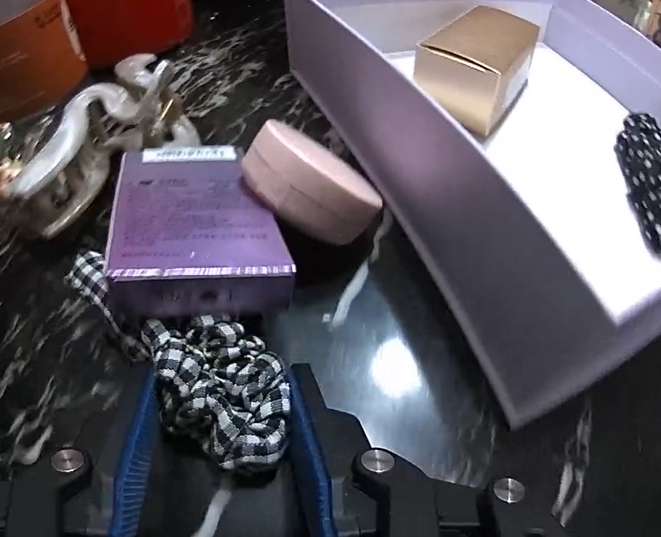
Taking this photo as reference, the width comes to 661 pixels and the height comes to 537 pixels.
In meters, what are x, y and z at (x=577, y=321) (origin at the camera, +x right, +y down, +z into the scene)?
(0.061, 0.013, 0.097)

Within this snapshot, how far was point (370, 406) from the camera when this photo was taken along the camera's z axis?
0.436 ft

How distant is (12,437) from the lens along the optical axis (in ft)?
0.37

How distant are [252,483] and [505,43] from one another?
0.23m

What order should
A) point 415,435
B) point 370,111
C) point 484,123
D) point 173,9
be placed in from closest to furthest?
point 415,435 → point 370,111 → point 484,123 → point 173,9

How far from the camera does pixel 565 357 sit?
10.3 cm

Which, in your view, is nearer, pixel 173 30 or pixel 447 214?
pixel 447 214

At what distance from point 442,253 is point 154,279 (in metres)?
0.10

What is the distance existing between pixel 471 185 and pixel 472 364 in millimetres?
58

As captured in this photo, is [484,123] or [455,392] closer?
[455,392]

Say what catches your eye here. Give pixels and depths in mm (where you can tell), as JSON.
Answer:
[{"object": "black-and-white checked scrunchie", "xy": [221, 393], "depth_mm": 115}, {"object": "open lilac gift box", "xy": [559, 284], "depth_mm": 101}, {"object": "black dotted scrunchie", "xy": [650, 186]}, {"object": "gold carton", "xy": [479, 67], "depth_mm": 185}, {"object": "flat purple box", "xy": [192, 226], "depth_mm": 126}, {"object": "round pink case", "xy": [309, 190], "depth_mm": 135}]

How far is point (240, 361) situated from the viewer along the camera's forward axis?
0.396 feet

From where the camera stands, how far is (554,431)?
129mm

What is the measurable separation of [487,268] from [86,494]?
0.12 meters

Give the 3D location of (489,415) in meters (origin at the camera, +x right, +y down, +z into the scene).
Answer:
(0.053, 0.046, 0.133)

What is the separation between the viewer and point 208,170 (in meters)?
0.15

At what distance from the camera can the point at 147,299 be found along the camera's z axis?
0.378 feet

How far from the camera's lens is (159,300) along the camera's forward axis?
0.12 m
